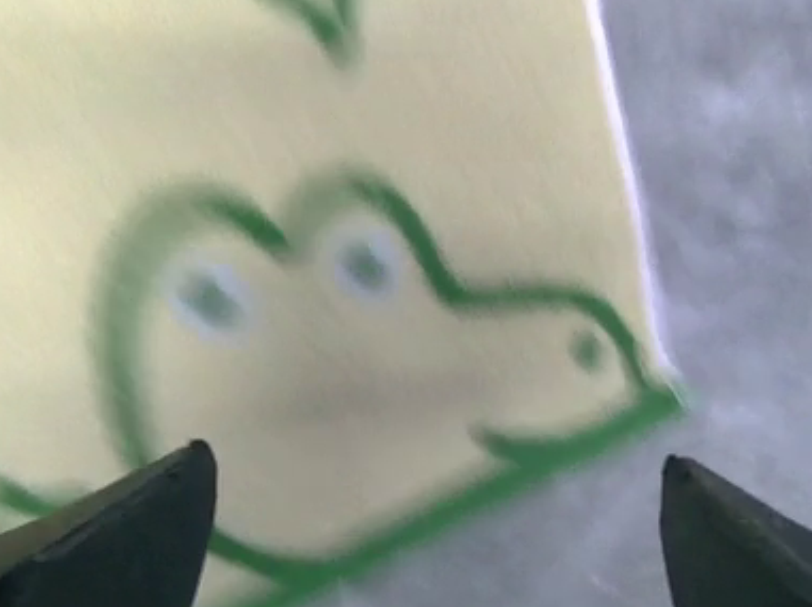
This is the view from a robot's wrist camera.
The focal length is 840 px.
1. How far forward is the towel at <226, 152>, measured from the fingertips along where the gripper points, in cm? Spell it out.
eleven centimetres
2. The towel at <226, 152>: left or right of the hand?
left
